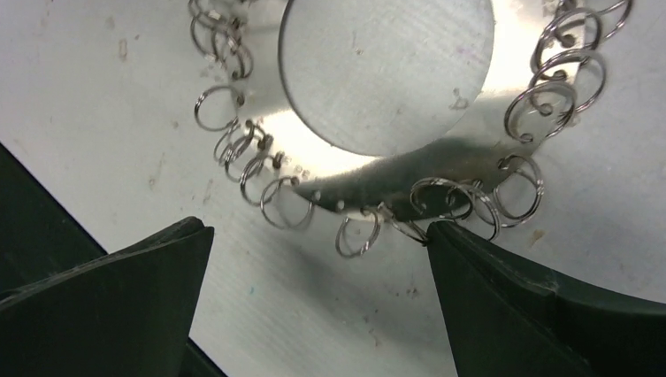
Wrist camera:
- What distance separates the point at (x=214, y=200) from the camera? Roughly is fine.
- 19 cm from the camera.
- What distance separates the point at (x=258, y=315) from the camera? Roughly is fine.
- 19 cm from the camera.
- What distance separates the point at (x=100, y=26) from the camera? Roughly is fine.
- 20 cm from the camera.
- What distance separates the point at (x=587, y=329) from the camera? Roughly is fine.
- 6 cm from the camera.
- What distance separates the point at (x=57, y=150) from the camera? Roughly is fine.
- 23 cm from the camera.
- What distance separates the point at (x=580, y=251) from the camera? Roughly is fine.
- 14 cm from the camera.
